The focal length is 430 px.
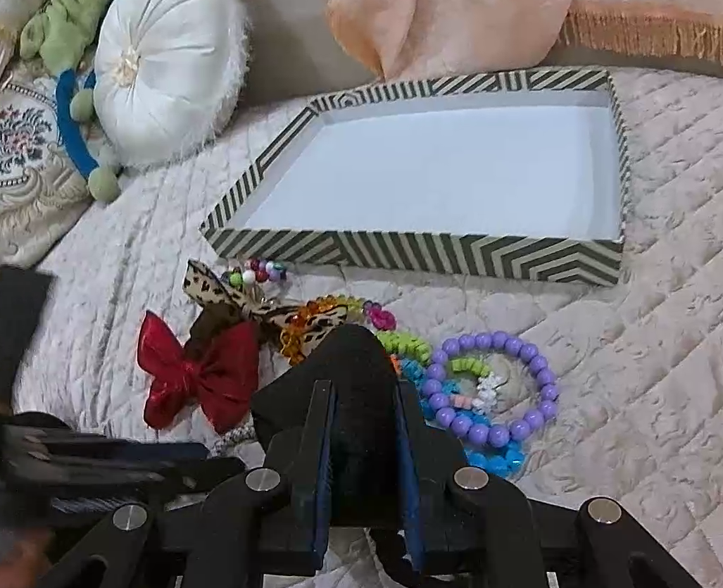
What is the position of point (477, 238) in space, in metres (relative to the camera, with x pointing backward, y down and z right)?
(-0.230, -0.030, 0.063)

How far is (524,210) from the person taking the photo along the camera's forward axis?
0.282 metres

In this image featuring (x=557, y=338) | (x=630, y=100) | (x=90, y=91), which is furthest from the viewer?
(x=90, y=91)

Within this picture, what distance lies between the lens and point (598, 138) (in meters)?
0.303

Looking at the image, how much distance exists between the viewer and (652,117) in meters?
0.299

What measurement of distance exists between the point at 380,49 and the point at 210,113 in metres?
0.263

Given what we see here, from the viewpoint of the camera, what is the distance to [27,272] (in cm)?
13.0

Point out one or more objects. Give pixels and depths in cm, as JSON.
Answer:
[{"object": "striped box", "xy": [563, 261], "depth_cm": 21.7}]

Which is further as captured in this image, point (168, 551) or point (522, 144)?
point (522, 144)

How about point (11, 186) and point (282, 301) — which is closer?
point (282, 301)

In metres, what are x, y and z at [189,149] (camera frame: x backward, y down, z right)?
(-0.610, -0.223, -0.266)

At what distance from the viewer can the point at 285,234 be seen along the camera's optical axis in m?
0.302

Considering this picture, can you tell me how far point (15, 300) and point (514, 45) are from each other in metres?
0.499

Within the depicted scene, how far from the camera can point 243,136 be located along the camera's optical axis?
587 millimetres

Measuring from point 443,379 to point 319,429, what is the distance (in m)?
0.129

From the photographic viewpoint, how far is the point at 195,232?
17.58 inches

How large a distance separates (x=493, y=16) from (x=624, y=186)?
0.300m

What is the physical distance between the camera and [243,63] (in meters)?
0.547
